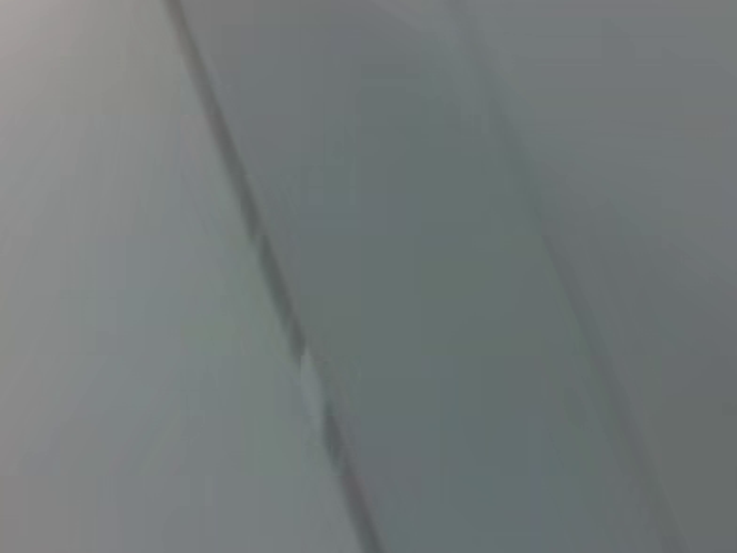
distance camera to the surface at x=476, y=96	27.3 in.
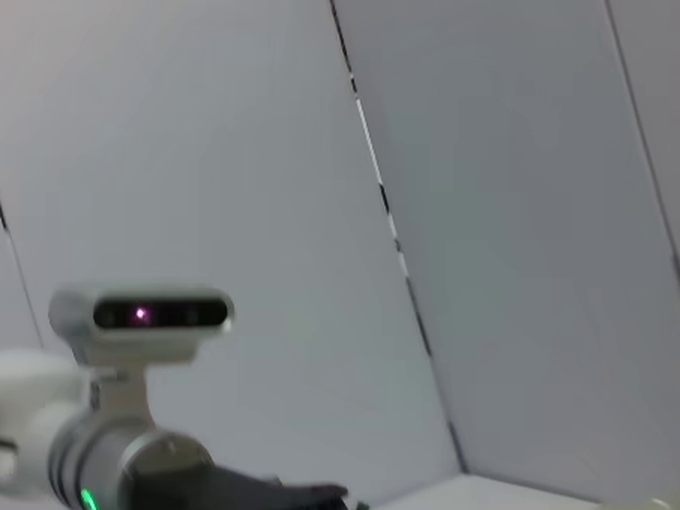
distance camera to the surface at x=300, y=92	39.3 in.
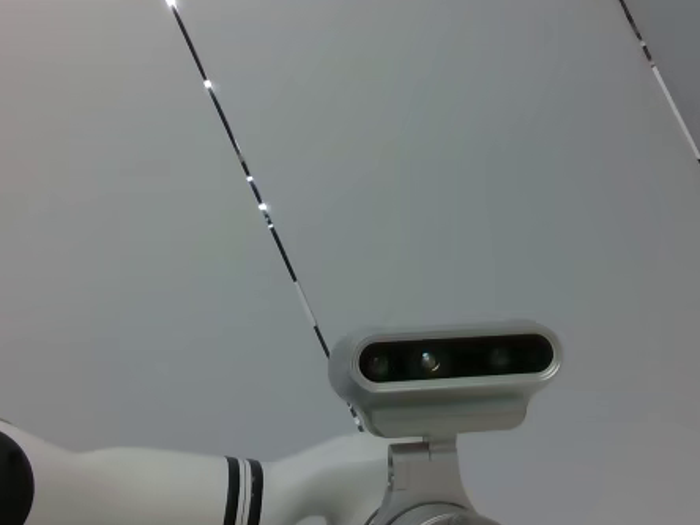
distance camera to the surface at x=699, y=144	35.2 in.
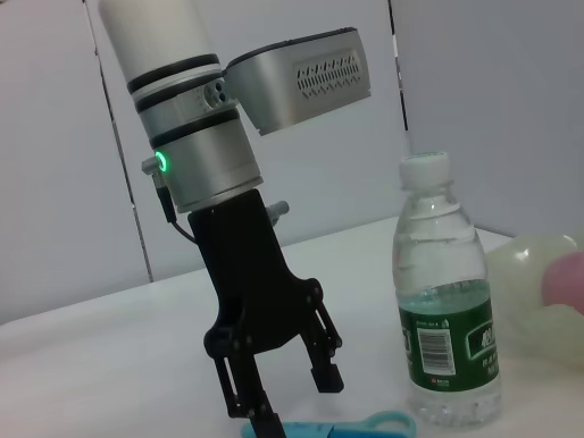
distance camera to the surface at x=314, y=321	17.6 in.
